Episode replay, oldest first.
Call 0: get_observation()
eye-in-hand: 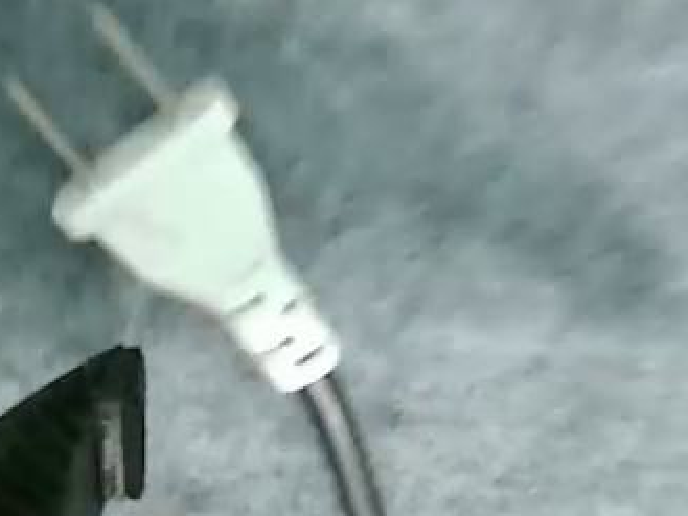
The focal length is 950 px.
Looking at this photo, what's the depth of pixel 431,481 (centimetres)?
about 14.4 centimeters
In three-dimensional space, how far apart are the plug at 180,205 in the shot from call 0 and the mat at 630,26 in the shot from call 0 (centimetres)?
about 5.9 centimeters
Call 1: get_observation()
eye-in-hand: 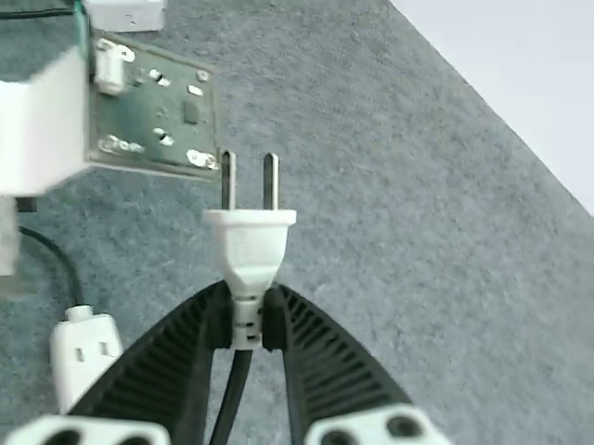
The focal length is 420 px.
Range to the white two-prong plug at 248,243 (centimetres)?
about 12.4 centimeters
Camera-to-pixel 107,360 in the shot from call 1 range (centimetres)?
about 23.1 centimeters
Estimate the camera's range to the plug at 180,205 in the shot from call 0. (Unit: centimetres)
about 11.0 centimeters
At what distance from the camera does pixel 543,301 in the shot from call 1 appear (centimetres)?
about 37.7 centimeters
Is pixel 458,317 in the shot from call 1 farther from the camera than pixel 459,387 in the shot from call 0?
yes
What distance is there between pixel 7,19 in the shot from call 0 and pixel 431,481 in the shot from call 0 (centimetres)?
about 8.8 centimeters
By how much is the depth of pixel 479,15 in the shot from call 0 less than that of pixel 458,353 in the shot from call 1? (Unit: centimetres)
21.0 centimeters
